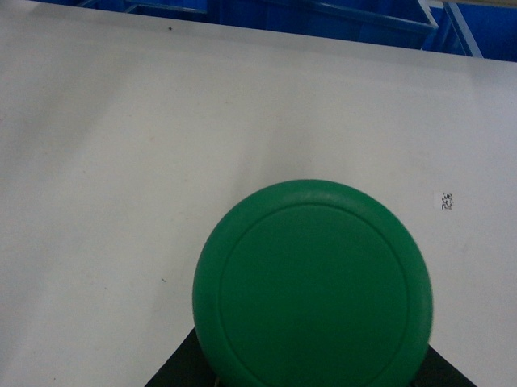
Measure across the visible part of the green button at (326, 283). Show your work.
Physical size ≈ 4.7 cm
Endpoints: (194, 283), (429, 283)
Size in the image = 429 - 194 = 235 px
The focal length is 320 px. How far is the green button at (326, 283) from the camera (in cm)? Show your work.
Depth = focal length · physical size / size in the image = 320 · 4.7 / 235 = 6.4 cm
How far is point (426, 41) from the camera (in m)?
0.66
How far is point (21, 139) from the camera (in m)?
0.32
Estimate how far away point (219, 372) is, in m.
0.06
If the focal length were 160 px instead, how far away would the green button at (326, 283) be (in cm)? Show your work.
Depth = focal length · physical size / size in the image = 160 · 4.7 / 235 = 3.2 cm
